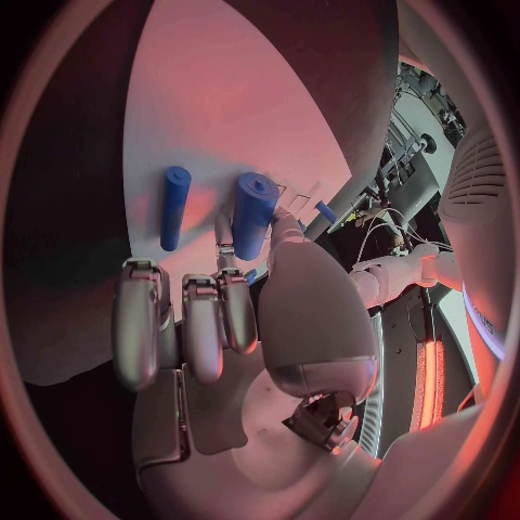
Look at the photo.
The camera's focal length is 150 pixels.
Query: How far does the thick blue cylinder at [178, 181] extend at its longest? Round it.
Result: About 5 cm, I think.
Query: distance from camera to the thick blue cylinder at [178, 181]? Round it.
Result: Roughly 6 cm.
